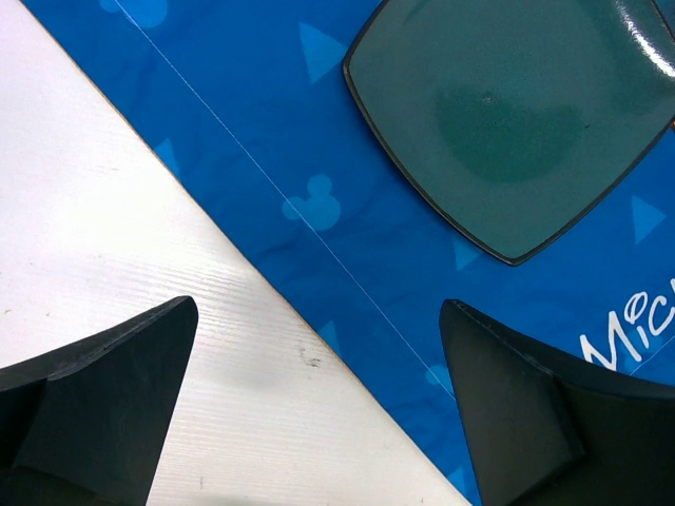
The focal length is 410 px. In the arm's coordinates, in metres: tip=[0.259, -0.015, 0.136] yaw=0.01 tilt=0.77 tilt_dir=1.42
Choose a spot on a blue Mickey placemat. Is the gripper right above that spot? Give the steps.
Blue Mickey placemat: at (230, 86)
Spot straight below the gripper: (296, 262)
Offset right in the picture ≈ -0.040 m
Offset up in the picture ≈ 0.106 m
Picture right, in the arm's axes = (cos(yaw), sin(yaw)) = (cos(0.01), sin(0.01)) = (1.000, 0.010)
Picture up, in the arm's axes = (-sin(yaw), cos(yaw)) = (-0.010, 1.000)
Move = offset right * picture right + offset up * picture up = -0.040 * (1.000, 0.010) + 0.106 * (-0.010, 1.000) = (-0.041, 0.106) m
Goal = tip + move = (0.259, -0.015) + (-0.041, 0.106) = (0.218, 0.091) m
Length of the move = sqrt((-0.041)^2 + 0.106^2) = 0.114 m
Lined up (within 0.02 m)? 0.114 >= 0.02, so no
